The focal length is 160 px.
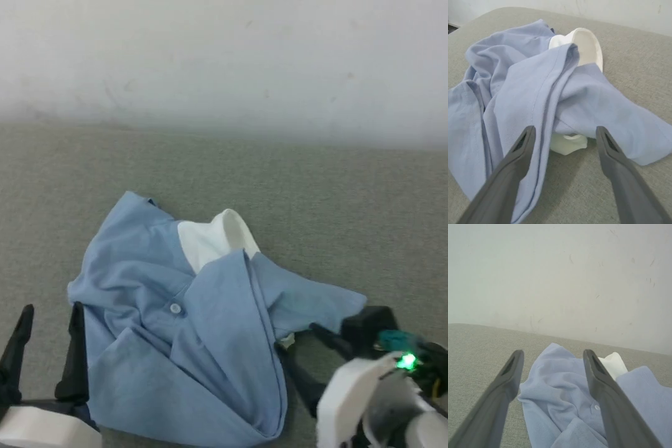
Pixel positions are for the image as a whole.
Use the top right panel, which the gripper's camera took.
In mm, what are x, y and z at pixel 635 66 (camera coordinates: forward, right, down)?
(241, 117, -71)

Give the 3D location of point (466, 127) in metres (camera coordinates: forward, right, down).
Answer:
(0.197, -0.113, 0.019)

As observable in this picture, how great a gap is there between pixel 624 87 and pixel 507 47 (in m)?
0.18

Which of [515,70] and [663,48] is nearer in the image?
[515,70]

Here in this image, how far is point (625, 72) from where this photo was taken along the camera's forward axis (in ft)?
0.77

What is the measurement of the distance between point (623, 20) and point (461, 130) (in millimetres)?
508

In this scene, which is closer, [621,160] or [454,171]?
[621,160]

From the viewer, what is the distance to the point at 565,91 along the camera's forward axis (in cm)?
14.5

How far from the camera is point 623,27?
1.125ft

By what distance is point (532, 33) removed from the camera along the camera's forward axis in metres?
0.29

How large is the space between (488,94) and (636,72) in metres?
0.22

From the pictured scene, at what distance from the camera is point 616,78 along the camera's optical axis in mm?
229

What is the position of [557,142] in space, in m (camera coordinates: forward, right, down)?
(0.161, -0.002, 0.031)

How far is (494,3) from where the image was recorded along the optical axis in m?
0.83

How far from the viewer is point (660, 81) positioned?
21.5cm

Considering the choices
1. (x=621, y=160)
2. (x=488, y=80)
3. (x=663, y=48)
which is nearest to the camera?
(x=621, y=160)

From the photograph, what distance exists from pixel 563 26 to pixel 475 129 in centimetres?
30.1

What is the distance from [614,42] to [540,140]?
9.78 inches

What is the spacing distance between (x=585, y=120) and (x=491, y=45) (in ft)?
0.70

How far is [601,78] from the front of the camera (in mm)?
179

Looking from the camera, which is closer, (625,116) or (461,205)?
(625,116)

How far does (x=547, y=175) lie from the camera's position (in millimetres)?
169

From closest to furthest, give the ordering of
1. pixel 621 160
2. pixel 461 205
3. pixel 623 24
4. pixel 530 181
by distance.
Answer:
pixel 621 160, pixel 530 181, pixel 461 205, pixel 623 24
